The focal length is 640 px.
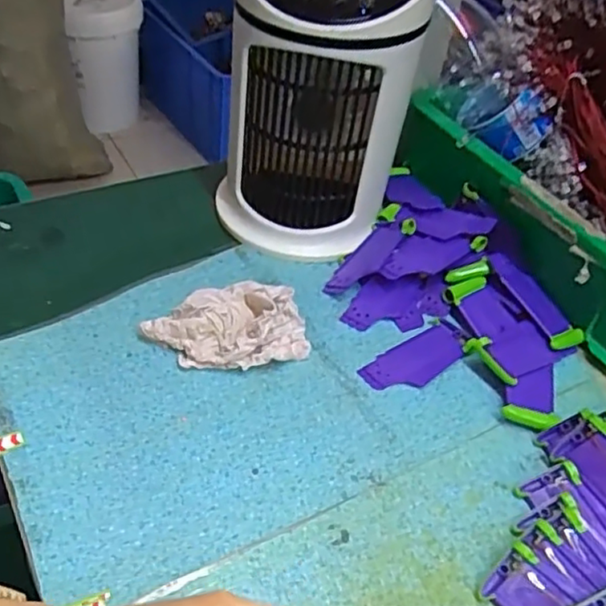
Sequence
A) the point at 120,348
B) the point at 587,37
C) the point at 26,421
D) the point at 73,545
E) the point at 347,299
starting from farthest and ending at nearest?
the point at 587,37
the point at 347,299
the point at 120,348
the point at 26,421
the point at 73,545

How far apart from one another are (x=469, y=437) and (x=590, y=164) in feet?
0.790

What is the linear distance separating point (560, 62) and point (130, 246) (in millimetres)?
371

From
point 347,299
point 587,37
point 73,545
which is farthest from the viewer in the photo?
point 587,37

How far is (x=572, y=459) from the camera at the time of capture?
1.314 ft

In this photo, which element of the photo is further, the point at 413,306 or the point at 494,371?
the point at 413,306

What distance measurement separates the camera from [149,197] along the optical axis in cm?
57.5

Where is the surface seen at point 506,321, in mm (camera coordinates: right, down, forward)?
(147, 17, 491)

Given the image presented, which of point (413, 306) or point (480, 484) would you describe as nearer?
point (480, 484)

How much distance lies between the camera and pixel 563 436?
0.414 meters

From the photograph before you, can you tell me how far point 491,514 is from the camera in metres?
0.383

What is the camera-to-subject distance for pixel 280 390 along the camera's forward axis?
0.434m

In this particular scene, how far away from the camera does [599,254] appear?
0.462 meters

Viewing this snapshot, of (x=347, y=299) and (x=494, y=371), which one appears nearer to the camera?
(x=494, y=371)

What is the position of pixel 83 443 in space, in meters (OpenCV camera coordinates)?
(-0.137, 0.088, 0.381)

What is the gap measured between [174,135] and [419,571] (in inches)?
75.76

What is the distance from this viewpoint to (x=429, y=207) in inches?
22.21

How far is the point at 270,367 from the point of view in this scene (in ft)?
1.458

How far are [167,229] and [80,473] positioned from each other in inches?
9.73

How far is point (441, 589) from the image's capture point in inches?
13.50

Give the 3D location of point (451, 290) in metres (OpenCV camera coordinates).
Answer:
(0.110, -0.006, 0.506)

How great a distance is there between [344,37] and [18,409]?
0.314m

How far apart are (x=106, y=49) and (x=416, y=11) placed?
178.1 centimetres
